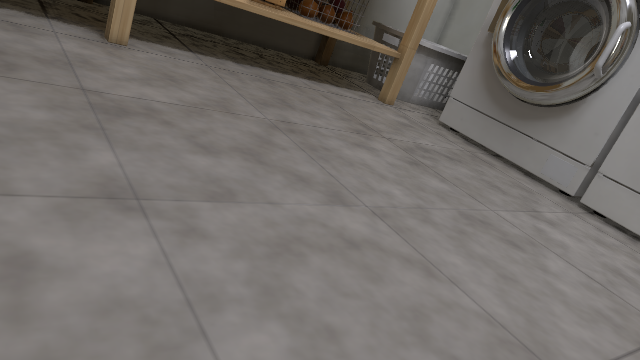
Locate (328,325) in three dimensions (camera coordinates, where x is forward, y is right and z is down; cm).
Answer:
(51.0, 0.9, 15.5)

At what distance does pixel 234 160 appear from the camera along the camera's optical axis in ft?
2.73

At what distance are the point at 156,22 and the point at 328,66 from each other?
0.84m

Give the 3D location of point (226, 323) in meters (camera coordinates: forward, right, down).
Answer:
(0.458, -0.090, 0.137)

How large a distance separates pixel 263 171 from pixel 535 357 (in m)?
0.50

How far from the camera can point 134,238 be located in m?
0.53

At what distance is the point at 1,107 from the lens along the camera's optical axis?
702 millimetres

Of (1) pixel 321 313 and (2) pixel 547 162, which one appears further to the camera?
(2) pixel 547 162

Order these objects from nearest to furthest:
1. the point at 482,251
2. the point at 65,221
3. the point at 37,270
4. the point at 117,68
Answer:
the point at 37,270
the point at 65,221
the point at 482,251
the point at 117,68

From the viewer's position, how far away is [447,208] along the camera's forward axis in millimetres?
1001

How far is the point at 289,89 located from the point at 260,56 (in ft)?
1.44

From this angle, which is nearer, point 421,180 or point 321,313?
point 321,313

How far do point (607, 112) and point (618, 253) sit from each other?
1.580 ft

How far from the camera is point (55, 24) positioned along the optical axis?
1.23 meters

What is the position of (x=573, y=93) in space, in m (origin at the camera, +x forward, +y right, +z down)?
(1.457, 0.772, -0.264)

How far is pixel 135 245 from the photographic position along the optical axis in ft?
1.70

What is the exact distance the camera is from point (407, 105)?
207.1 centimetres

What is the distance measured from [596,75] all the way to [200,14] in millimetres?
1425

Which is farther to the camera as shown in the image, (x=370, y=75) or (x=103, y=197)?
(x=370, y=75)

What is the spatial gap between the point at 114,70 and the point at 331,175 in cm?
54.4

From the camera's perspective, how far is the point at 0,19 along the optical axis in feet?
3.62

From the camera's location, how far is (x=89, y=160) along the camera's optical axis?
0.65 metres

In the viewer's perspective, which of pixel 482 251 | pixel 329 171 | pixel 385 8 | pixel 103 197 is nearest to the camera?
pixel 103 197
